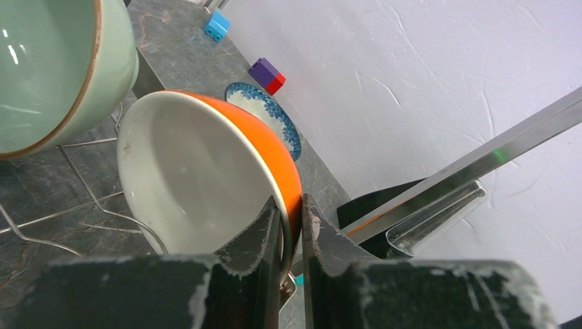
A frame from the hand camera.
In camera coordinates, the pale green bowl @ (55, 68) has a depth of 18 centimeters.
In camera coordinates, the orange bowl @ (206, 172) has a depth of 16 centimeters.
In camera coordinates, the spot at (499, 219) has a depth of 50 centimeters.
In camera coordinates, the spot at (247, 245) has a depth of 8 centimeters.
